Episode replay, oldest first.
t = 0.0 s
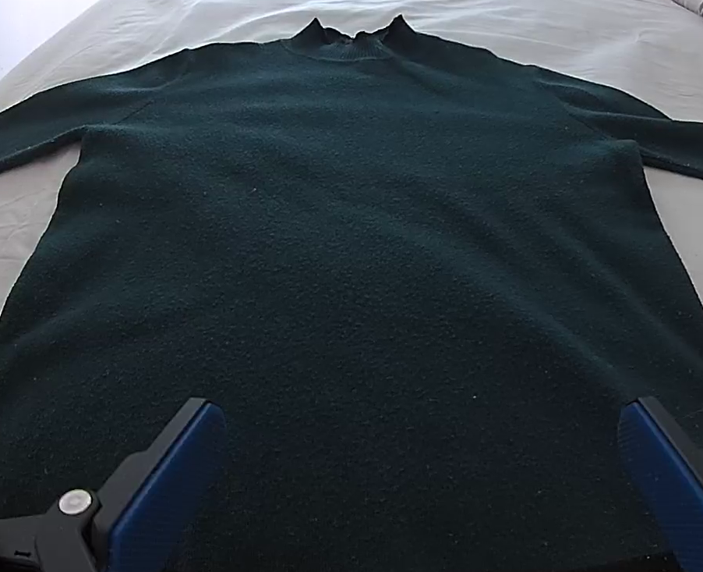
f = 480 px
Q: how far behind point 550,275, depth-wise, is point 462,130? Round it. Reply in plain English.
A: Just about 10 cm.
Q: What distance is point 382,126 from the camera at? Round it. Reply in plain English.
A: Looks like 37 cm.
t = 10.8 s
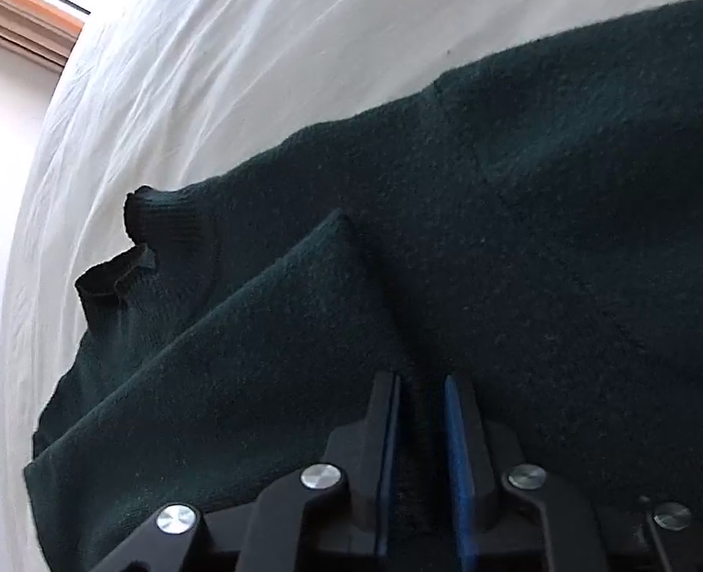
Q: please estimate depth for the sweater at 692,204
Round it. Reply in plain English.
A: Close to 9 cm.
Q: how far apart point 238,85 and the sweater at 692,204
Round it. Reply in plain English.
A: Straight line: 23 cm.
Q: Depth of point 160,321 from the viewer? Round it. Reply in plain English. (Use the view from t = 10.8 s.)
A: The camera is 22 cm from point 160,321.
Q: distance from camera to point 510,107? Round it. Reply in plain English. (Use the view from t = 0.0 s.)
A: Looks like 39 cm.
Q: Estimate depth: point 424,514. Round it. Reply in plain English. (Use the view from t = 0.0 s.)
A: Its depth is about 19 cm.
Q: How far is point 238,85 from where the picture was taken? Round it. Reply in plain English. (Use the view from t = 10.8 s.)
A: Around 25 cm.
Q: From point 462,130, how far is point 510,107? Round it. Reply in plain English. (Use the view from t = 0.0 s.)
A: That's roughly 7 cm.
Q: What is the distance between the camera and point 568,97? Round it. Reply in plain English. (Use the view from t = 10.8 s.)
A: Looks like 11 cm.
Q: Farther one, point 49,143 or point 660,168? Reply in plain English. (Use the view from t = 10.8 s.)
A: Point 49,143 is deeper.
